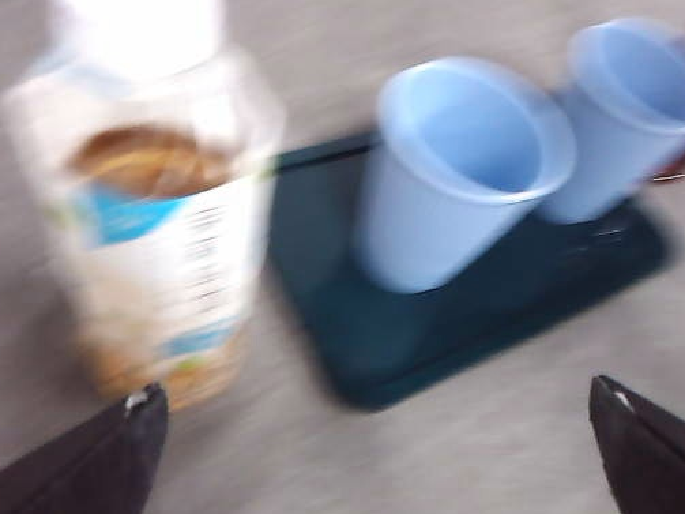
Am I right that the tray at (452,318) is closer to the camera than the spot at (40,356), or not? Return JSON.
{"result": false}

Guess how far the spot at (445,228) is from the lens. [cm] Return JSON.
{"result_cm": 28.5}

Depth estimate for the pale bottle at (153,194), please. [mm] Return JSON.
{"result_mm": 155}

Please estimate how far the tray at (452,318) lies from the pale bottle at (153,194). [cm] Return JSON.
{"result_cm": 22.9}

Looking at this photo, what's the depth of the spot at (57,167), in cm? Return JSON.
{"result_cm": 15.1}

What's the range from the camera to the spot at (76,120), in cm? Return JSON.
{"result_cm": 14.8}

